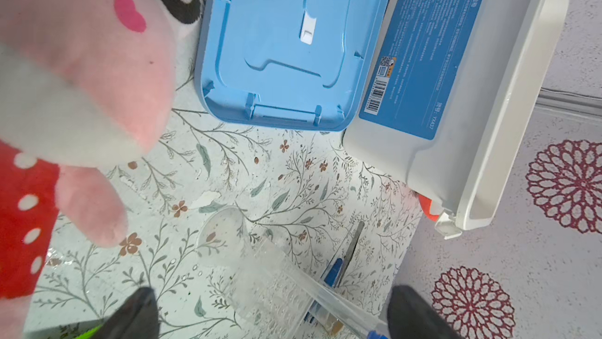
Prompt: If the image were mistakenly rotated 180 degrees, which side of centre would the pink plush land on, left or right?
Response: Right

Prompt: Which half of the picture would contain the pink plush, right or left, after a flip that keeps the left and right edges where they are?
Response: Left

